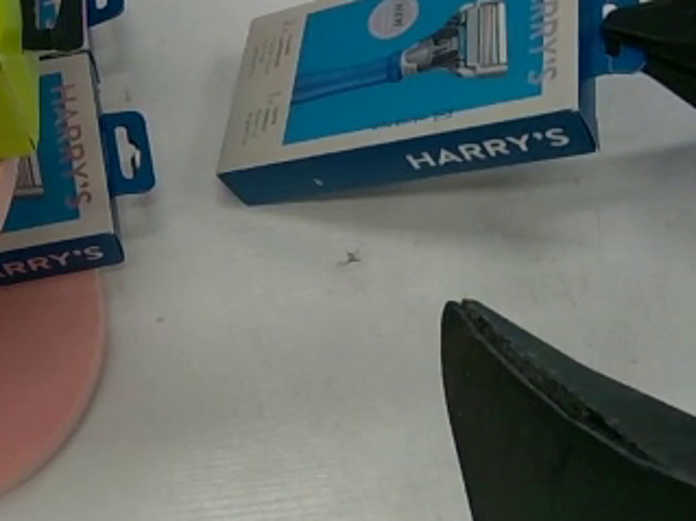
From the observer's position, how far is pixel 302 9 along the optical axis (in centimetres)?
48.8

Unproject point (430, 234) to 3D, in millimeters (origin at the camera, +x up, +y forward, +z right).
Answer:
(15, 483, 45)

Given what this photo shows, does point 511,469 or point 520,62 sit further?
point 520,62

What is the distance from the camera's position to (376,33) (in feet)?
1.48

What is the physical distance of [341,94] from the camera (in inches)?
17.29

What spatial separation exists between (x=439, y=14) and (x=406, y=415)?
0.662 feet

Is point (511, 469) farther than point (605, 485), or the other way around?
point (511, 469)

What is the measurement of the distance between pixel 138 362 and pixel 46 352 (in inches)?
1.93

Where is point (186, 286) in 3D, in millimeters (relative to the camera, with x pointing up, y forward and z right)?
(-14, 457, -87)

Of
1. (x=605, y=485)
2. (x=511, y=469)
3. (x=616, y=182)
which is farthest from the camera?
(x=616, y=182)

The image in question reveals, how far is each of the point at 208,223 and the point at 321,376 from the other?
10.7cm

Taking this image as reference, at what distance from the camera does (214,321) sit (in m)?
0.45

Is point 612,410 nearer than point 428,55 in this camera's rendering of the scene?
Yes

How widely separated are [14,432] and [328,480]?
0.496ft

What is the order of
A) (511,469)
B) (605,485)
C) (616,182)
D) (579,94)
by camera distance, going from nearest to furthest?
(605,485), (511,469), (579,94), (616,182)

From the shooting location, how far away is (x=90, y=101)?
1.400ft

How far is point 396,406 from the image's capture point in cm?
44.0

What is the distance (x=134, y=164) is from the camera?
1.439 ft

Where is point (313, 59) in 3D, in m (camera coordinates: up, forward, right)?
(0.109, 0.463, -0.019)

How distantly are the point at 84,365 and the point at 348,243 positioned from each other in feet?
0.51

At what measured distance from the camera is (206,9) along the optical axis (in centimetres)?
54.0

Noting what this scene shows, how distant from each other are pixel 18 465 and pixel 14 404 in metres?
0.03

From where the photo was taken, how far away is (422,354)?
0.45 meters
